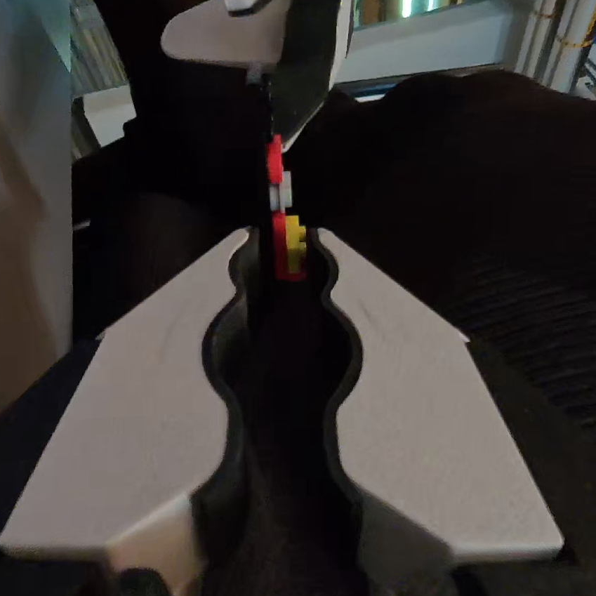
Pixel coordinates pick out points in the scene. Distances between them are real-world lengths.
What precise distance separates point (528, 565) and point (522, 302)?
20.7cm

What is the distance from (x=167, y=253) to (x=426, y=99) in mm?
199

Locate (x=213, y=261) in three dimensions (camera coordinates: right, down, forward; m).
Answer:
(-0.017, -0.007, 0.115)

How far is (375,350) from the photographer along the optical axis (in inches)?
3.67

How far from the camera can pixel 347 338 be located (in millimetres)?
99

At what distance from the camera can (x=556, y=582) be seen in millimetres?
62

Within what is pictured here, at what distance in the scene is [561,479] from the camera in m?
0.073

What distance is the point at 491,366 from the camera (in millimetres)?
91

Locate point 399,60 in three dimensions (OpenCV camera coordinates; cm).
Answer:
(57.5, -133.9, 315.5)

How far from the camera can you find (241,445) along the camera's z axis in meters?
0.077

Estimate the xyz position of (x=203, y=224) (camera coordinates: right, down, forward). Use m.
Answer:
(-0.054, -0.042, 0.325)

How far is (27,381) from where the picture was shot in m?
0.173

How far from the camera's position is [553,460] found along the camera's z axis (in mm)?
76

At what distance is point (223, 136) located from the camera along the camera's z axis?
13.44 inches
